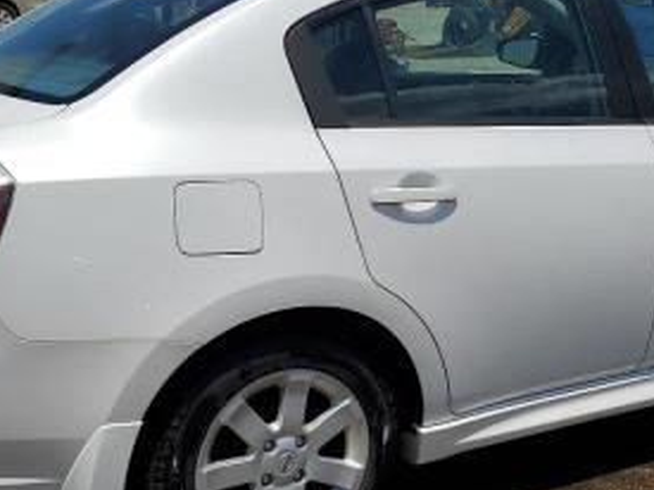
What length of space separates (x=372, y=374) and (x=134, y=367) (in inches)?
26.0

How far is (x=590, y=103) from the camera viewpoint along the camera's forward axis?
3.52 meters

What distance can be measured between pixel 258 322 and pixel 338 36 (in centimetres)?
77

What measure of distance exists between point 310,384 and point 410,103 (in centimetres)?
78

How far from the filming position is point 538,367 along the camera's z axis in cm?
346

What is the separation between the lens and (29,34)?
12.2ft

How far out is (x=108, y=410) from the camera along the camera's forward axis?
2869 mm

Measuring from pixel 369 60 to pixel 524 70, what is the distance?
0.51 metres

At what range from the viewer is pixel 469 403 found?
338cm

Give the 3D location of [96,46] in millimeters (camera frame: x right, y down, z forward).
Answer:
(-599, -519, 3297)

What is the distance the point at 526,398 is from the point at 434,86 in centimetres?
93

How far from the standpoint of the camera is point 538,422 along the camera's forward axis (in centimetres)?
349

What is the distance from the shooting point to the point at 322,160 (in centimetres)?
305

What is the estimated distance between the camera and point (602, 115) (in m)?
3.52

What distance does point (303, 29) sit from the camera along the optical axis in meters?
3.15

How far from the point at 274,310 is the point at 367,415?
44 cm

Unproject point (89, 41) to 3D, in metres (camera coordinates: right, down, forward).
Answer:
(-0.63, -0.54, 3.37)

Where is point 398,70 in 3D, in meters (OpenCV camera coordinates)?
(0.19, -0.46, 3.27)
